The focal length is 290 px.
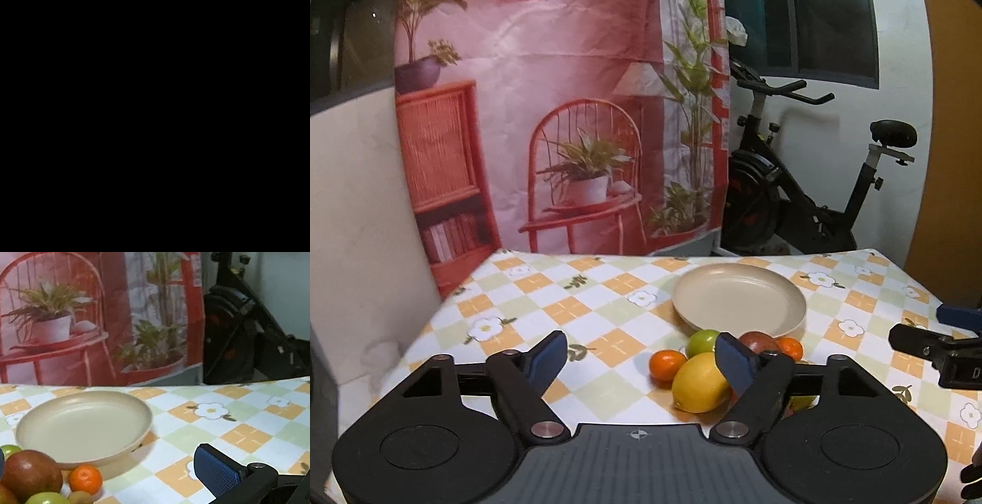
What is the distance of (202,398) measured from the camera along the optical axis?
49.9 centimetres

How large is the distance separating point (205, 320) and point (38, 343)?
0.832m

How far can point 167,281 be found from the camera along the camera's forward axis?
3.941 feet

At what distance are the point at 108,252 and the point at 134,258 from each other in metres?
0.114

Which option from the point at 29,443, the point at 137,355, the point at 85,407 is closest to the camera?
the point at 29,443

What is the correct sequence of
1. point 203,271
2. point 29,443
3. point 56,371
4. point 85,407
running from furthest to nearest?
point 203,271 → point 56,371 → point 85,407 → point 29,443

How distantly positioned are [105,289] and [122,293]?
0.077 metres

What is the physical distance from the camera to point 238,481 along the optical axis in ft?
0.317

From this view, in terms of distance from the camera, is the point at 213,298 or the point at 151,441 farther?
the point at 213,298

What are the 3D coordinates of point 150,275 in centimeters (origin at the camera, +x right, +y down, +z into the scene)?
(-1.0, -41.6, 114.6)

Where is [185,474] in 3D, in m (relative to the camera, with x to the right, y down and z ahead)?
(0.039, 0.110, 0.325)

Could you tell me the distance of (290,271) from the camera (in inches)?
50.17

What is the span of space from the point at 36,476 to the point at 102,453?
118 millimetres

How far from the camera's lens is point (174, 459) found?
0.352 metres

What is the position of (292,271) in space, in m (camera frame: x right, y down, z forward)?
(0.702, -0.508, 1.268)

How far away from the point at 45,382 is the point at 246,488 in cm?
102.5

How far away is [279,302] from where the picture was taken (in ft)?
4.545

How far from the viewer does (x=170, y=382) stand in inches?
54.01

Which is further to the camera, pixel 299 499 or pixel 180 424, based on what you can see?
pixel 180 424

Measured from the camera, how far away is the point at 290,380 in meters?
0.551

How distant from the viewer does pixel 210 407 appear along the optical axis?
1.542 feet

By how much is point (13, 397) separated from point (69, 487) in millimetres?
310

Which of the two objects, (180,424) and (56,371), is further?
(56,371)
